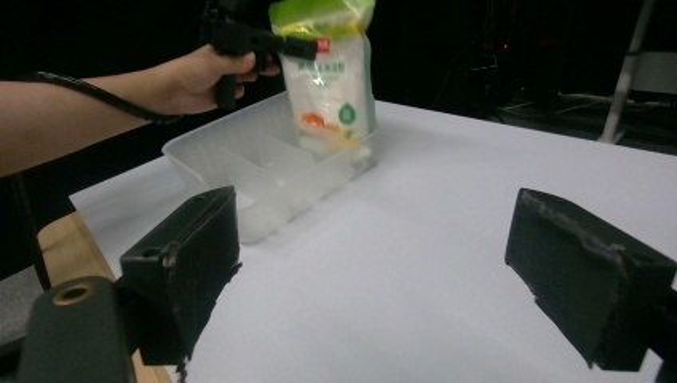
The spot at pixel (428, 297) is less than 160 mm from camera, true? no
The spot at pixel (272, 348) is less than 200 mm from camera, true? no
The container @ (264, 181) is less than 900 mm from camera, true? yes
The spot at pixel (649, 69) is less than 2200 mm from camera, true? yes
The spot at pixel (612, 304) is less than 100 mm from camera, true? yes
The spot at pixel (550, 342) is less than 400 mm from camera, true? yes
